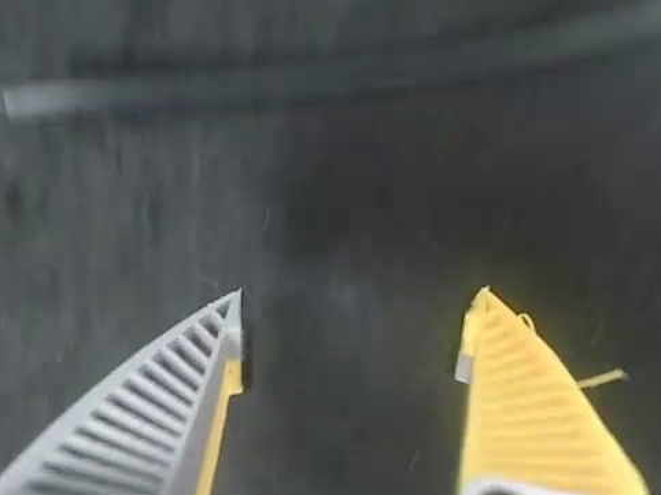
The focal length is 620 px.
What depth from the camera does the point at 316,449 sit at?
15.6 centimetres

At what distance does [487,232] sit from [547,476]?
0.063m

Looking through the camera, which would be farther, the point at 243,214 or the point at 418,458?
the point at 418,458

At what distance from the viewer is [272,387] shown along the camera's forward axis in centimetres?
14.7

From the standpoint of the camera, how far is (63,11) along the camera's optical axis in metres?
0.113

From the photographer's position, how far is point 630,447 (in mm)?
163

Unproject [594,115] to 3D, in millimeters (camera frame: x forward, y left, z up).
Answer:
(129, -54, 27)

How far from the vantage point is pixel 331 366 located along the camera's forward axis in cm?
14.7

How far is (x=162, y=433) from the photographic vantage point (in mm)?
89

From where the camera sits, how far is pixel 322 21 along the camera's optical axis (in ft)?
0.385

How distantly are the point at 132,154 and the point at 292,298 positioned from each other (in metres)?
0.046

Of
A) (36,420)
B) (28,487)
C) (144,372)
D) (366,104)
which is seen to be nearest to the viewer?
(28,487)

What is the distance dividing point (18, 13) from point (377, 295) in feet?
0.300

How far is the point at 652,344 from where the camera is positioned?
0.152 meters

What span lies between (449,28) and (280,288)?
6.4cm

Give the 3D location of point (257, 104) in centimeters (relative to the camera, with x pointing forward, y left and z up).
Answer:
(12.2, 1.5, 2.8)

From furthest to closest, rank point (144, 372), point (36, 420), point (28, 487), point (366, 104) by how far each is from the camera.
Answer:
point (36, 420) > point (366, 104) > point (144, 372) > point (28, 487)

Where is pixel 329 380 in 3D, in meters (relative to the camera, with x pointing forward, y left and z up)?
(0.148, 0.000, -0.031)

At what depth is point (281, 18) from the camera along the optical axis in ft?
0.382

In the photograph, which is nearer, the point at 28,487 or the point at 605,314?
the point at 28,487

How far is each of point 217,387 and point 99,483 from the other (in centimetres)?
2.7

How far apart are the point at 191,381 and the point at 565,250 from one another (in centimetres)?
8.7
